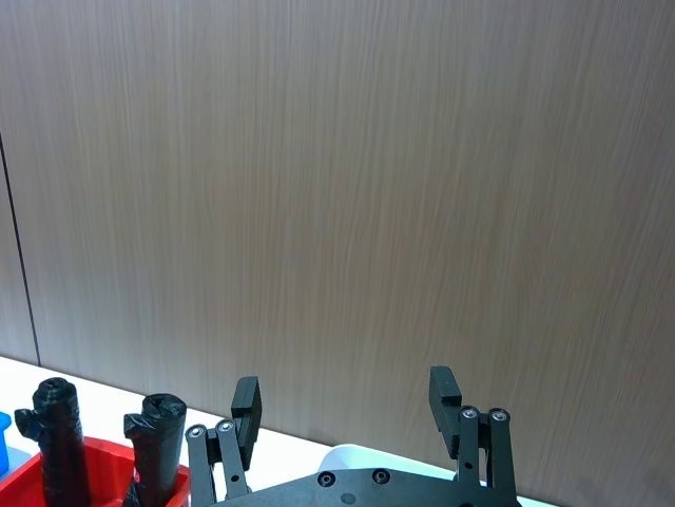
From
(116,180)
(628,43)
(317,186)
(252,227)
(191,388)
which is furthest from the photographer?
(191,388)

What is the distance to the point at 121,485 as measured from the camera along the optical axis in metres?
0.47

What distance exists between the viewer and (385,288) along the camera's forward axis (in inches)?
19.44

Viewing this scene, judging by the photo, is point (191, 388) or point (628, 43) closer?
point (628, 43)

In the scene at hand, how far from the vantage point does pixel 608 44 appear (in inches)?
14.43

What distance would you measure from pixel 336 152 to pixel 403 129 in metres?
0.08

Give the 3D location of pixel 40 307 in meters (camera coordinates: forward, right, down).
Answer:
(0.657, -0.471, 0.086)

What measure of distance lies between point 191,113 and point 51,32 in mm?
214

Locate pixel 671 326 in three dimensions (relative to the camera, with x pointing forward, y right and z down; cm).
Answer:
(42.1, 34.3, 7.4)

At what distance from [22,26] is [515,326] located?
709 millimetres

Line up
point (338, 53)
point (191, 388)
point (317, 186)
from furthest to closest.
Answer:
point (191, 388) → point (317, 186) → point (338, 53)

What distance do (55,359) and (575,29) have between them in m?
0.84

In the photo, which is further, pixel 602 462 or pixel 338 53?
pixel 602 462

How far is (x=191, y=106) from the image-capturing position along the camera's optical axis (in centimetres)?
50.0

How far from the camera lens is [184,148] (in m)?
0.52

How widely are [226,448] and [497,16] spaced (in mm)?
423

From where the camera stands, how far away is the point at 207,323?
1.906 ft

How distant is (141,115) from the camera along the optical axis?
52.3 centimetres

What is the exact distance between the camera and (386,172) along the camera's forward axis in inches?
17.91

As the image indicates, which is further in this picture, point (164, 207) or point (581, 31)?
point (164, 207)

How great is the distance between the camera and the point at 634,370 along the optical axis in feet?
1.45

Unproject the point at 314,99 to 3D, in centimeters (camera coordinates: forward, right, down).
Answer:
(45.6, -2.3, -17.0)

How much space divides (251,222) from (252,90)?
0.15m
